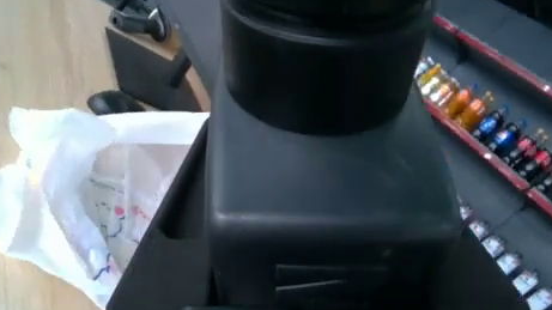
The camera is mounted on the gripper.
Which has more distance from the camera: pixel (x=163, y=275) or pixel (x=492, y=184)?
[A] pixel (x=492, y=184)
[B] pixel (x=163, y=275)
A

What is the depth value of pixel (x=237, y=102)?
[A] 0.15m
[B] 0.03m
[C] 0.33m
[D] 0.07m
D

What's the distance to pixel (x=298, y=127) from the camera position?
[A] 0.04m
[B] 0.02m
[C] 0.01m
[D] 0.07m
D

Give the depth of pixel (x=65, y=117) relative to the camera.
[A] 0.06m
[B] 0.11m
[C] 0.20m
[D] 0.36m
D

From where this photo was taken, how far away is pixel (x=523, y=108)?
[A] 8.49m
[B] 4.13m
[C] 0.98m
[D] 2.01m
D

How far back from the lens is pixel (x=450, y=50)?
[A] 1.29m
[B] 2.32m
B

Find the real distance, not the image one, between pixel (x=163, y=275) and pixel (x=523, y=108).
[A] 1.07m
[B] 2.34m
B

